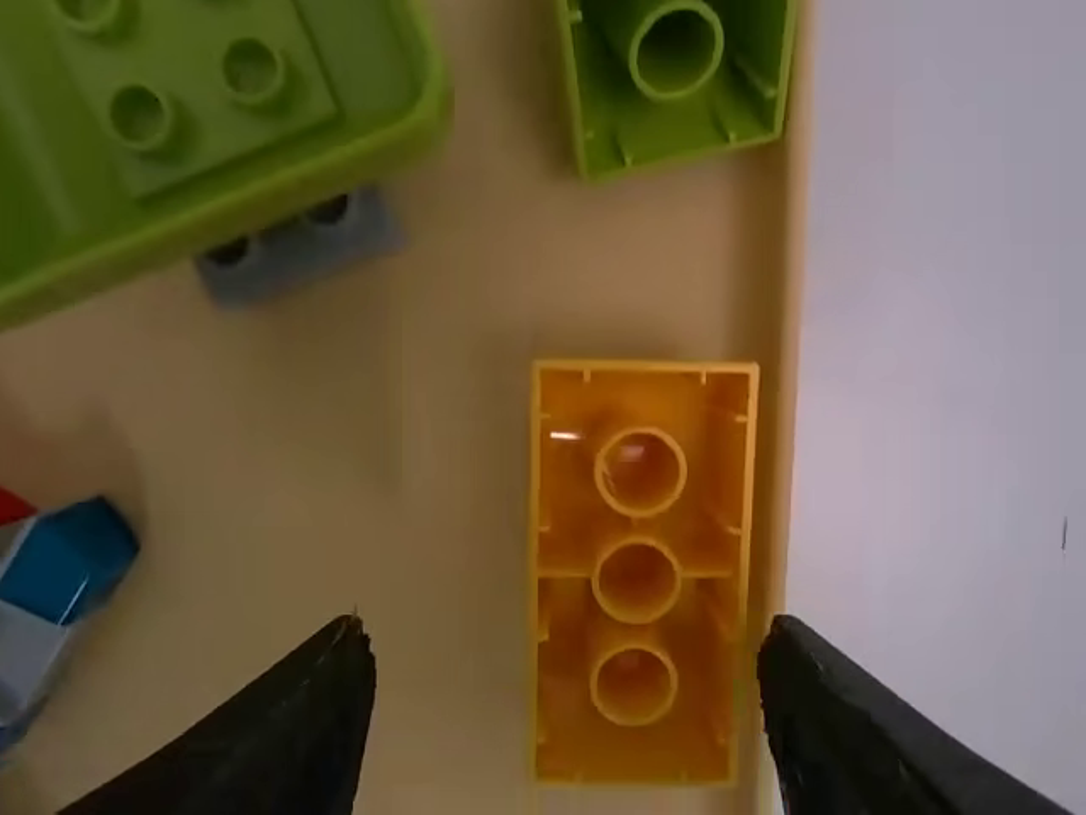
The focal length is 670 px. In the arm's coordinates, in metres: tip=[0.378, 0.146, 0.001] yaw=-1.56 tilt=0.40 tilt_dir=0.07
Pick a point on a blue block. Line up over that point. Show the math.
Blue block: pixel (73, 557)
Going straight down, the gripper lands at: (561, 641)
Error right in the image ≈ -0.078 m
Error up in the image ≈ 0.012 m
Image right, in the arm's axes = (cos(yaw), sin(yaw)) = (cos(-1.56), sin(-1.56)) = (0.011, -1.000)
Image up, in the arm's axes = (-sin(yaw), cos(yaw)) = (1.000, 0.011)
Move = error right × image right + error up × image up = -0.078 × (0.011, -1.000) + 0.012 × (1.000, 0.011) = (0.011, 0.078) m
Target = tip + move = (0.378, 0.146) + (0.011, 0.078) = (0.389, 0.224) m
Length of the move = √(0.011² + 0.078²) = 0.079 m
Lined up already (within 0.02 m)? 0.079 ≥ 0.02, so no
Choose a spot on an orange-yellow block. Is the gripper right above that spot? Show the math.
Orange-yellow block: pixel (637, 569)
Going straight down, the gripper lands at: (561, 641)
Error right in the image ≈ 0.011 m
Error up in the image ≈ 0.011 m
Image right, in the arm's axes = (cos(yaw), sin(yaw)) = (cos(-1.56), sin(-1.56)) = (0.011, -1.000)
Image up, in the arm's axes = (-sin(yaw), cos(yaw)) = (1.000, 0.011)
Move = error right × image right + error up × image up = 0.011 × (0.011, -1.000) + 0.011 × (1.000, 0.011) = (0.011, -0.011) m
Target = tip + move = (0.378, 0.146) + (0.011, -0.011) = (0.389, 0.135) m
Length of the move = √(0.011² + (-0.011)²) = 0.016 m
Lined up (within 0.02 m)? 0.016 < 0.02, so yes
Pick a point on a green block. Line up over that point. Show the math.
Green block: pixel (682, 87)
Going straight down, the gripper lands at: (561, 641)
Error right in the image ≈ 0.018 m
Error up in the image ≈ 0.081 m
Image right, in the arm's axes = (cos(yaw), sin(yaw)) = (cos(-1.56), sin(-1.56)) = (0.011, -1.000)
Image up, in the arm's axes = (-sin(yaw), cos(yaw)) = (1.000, 0.011)
Move = error right × image right + error up × image up = 0.018 × (0.011, -1.000) + 0.081 × (1.000, 0.011) = (0.081, -0.017) m
Target = tip + move = (0.378, 0.146) + (0.081, -0.017) = (0.459, 0.129) m
Length of the move = √(0.081² + (-0.017)²) = 0.083 m
Lined up already (within 0.02 m)? 0.083 ≥ 0.02, so no
